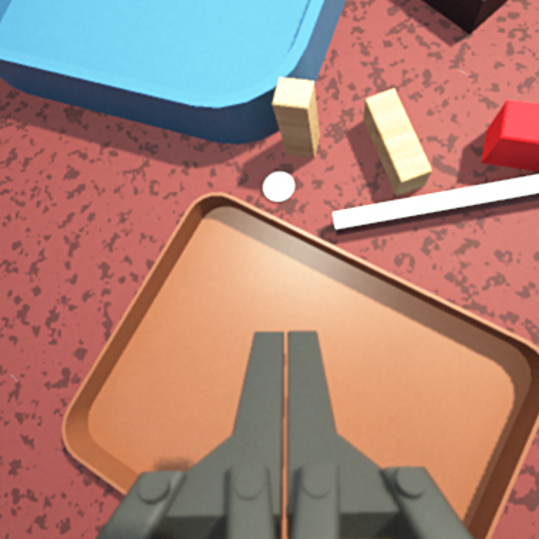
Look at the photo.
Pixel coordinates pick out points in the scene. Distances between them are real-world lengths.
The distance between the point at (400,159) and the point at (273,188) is 8 cm.
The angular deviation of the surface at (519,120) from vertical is 90°.
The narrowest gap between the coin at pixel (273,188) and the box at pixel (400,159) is 6 cm.
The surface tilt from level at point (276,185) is 0°.
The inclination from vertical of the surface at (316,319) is 90°.
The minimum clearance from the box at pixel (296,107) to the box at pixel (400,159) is 3 cm.
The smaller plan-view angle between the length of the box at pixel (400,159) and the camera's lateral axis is 73°.
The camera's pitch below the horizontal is 74°.
